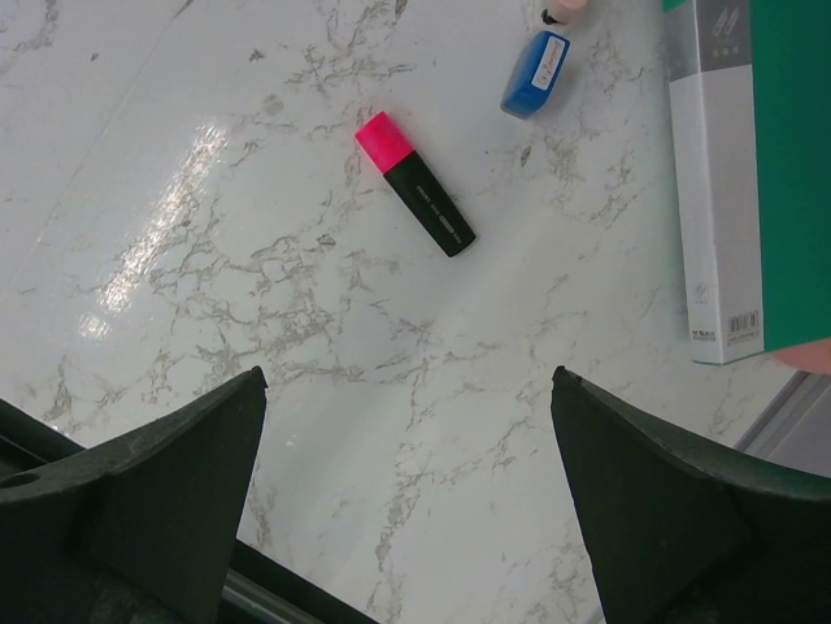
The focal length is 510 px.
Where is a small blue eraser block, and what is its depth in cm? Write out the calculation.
Pixel: (540, 61)
Edge pixels: (517, 115), (554, 34)
Apparent size = √((554 - 517)² + (115 - 34)²) = 89 px
Real size ≈ 5.2 cm
Depth = focal length · real size / apparent size = 510 · 5.2 / 89 = 29.8 cm
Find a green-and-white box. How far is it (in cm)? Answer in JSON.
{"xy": [748, 59], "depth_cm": 31.0}
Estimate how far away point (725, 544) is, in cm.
6.7
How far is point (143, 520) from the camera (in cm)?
8.3
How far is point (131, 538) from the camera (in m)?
0.079
